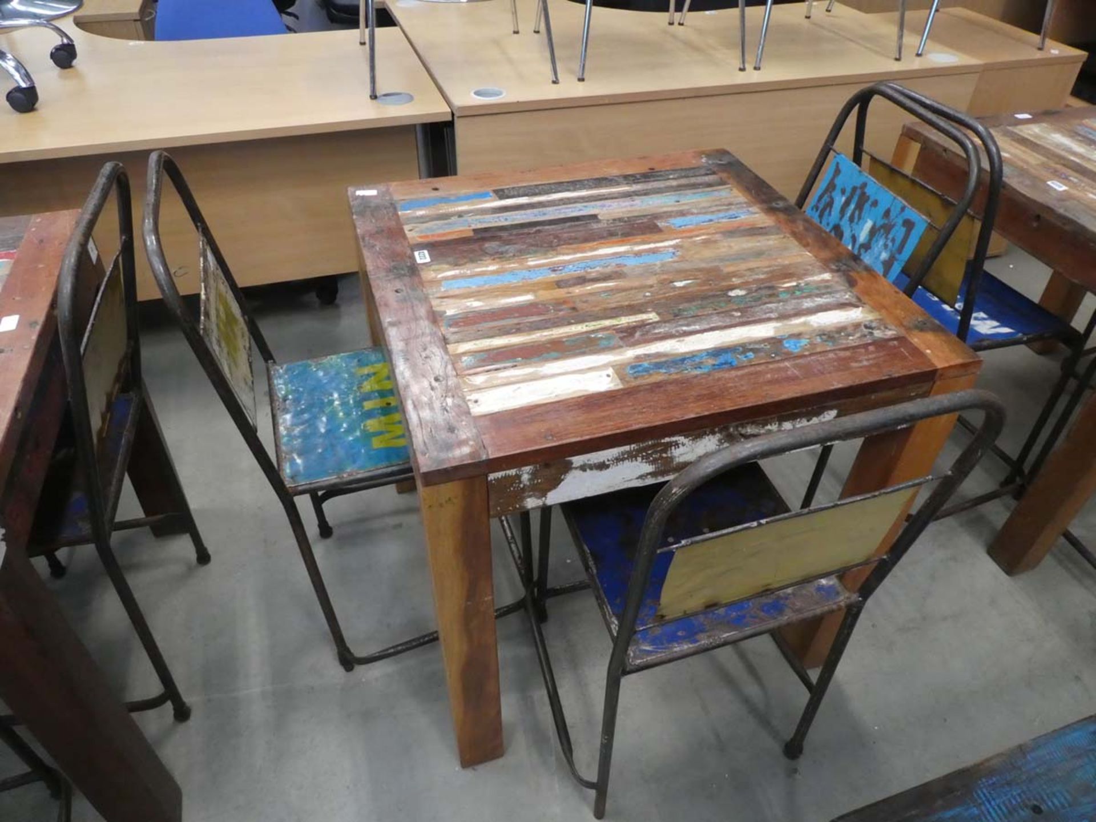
> Looking at the picture, what's the actual width of the reclaimed wood table near column 617, row 356?
0.78m
> will need to grip the table leg near column 873, row 477, how wide is it
0.10m
> Based on this photo, what's the distance between the reclaimed wood table near column 617, row 356 and the table leg near column 873, row 477?
0.46m
